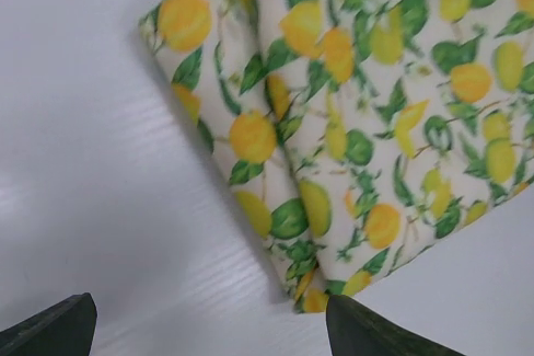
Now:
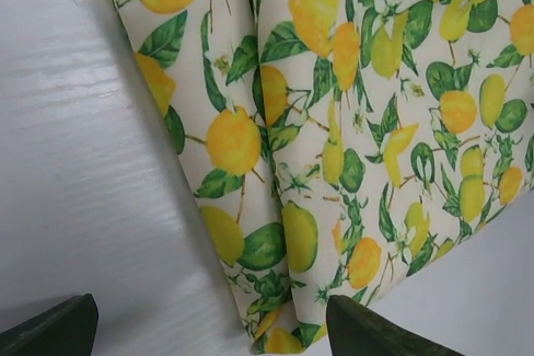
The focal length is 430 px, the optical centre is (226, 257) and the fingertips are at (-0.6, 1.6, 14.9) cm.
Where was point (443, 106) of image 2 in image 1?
[454, 80]
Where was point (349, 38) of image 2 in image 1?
[338, 40]
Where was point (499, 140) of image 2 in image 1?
[526, 102]
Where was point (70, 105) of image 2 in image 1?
[129, 129]
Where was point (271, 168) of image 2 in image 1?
[286, 154]
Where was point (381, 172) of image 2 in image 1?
[392, 146]
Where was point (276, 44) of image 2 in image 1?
[274, 56]
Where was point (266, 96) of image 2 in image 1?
[274, 98]
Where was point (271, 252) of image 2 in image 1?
[296, 223]
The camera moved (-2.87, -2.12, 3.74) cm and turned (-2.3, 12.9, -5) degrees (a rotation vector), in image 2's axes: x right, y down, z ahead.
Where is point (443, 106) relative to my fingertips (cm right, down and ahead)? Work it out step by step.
Same point in image 1: (454, 80)
Lens distortion: small
With the camera's turn undone = (454, 80) rotated by (2.3, -12.9, 5) degrees = (358, 92)
Disparity in x = 358 - 443 = -85 px
Pixels from centre = 358 - 226 = 132 px
Depth = (focal length * move right - pixels from centre * move ahead) / disparity = (430 * (-2.87) - 132 * 3.74) / (-85) = (-1234.1 - 493.68) / (-85) = -1727.78 / (-85) = 20.3 cm
Right of the camera = (x - centre x) * depth / focal length = (443 - 226) * 20.3 / 430 = 10.2 cm
Down from the camera = (y - centre y) * depth / focal length = (106 - 257) * 20.3 / 430 = -7.1 cm
From the fingertips = (right, down, depth) - fingertips = (10.2, -7.1, 20.3) - (-0.6, 1.6, 14.9) = (10.8, -8.7, 5.4) cm
Would the fingertips close on that exact spot? no
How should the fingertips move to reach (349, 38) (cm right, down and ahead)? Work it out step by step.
Same point in image 1: (338, 40)
Lens distortion: small
With the camera's turn undone = (338, 40) rotated by (2.3, -12.9, 5) degrees = (259, 33)
Disparity in x = 259 - 349 = -90 px
Pixels from centre = 259 - 226 = 33 px
Depth = (focal length * move right - pixels from centre * move ahead) / disparity = (430 * (-2.87) - 33 * 3.74) / (-90) = (-1234.1 - 123.42) / (-90) = -1357.52 / (-90) = 15.1 cm
Right of the camera = (x - centre x) * depth / focal length = (349 - 226) * 15.1 / 430 = 4.3 cm
Down from the camera = (y - centre y) * depth / focal length = (38 - 257) * 15.1 / 430 = -7.7 cm
From the fingertips = (right, down, depth) - fingertips = (4.3, -7.7, 15.1) - (-0.6, 1.6, 14.9) = (4.9, -9.3, 0.2) cm
Would the fingertips close on that exact spot? no
